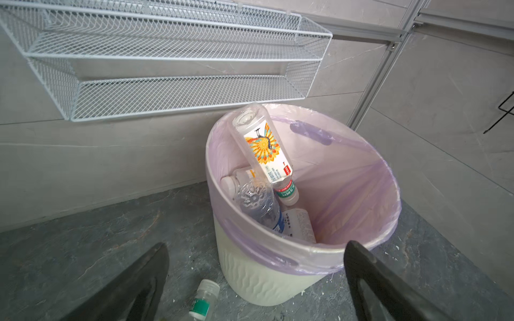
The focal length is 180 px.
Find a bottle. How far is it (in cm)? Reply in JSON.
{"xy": [252, 128], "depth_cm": 25.1}
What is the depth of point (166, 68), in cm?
36.6
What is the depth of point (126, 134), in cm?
40.8
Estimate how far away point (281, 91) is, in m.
0.415
